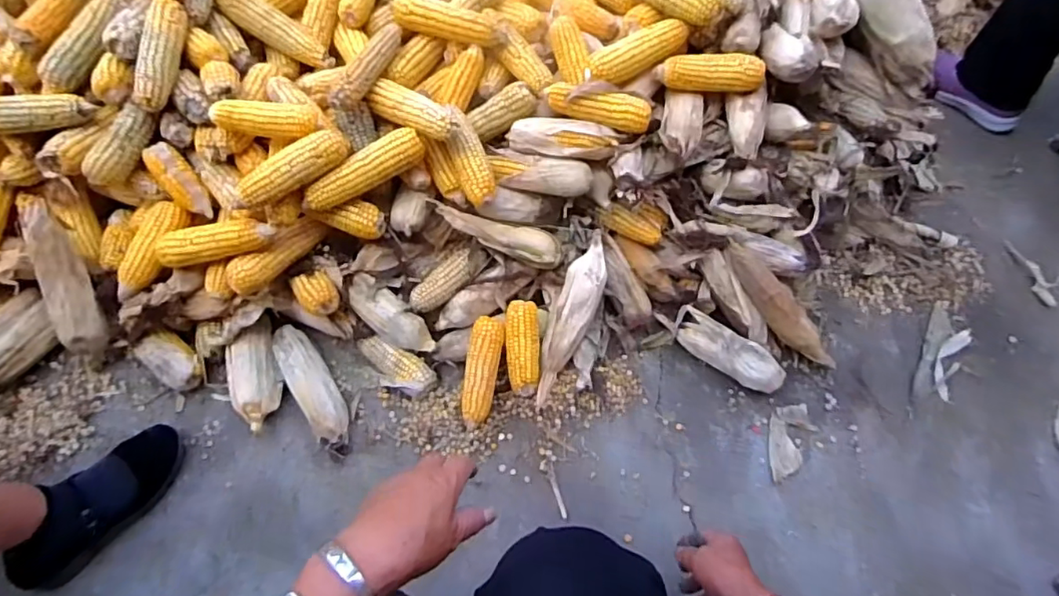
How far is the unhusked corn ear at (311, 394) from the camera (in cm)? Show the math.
Opposite edges: (279, 327), (345, 446)
Physical span ≈ 20.6 cm
Span in pixels = √((345 - 279)² + (446 - 327)²) = 136 px
Focal length ≈ 560 px
Distance from the camera = focal length × physical span / span in pixels = 560 × 20.6 / 136 = 84.8 cm
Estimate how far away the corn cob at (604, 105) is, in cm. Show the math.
Opposite edges: (544, 90), (651, 119)
Physical span ≈ 16.2 cm
Span in pixels = √((651 - 544)² + (119 - 90)²) = 111 px
Distance from the camera = focal length × physical span / span in pixels = 560 × 16.2 / 111 = 81.7 cm
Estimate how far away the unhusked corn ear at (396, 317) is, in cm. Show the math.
Opposite edges: (351, 278), (432, 351)
Physical span ≈ 16.7 cm
Span in pixels = √((432 - 351)² + (351 - 278)²) = 109 px
Distance from the camera = focal length × physical span / span in pixels = 560 × 16.7 / 109 = 85.8 cm
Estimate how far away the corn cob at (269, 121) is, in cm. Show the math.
Opposite edges: (208, 114), (318, 124)
Physical span ≈ 15.2 cm
Span in pixels = √((318 - 208)² + (124 - 114)²) = 110 px
Distance from the camera = focal length × physical span / span in pixels = 560 × 15.2 / 110 = 77.4 cm
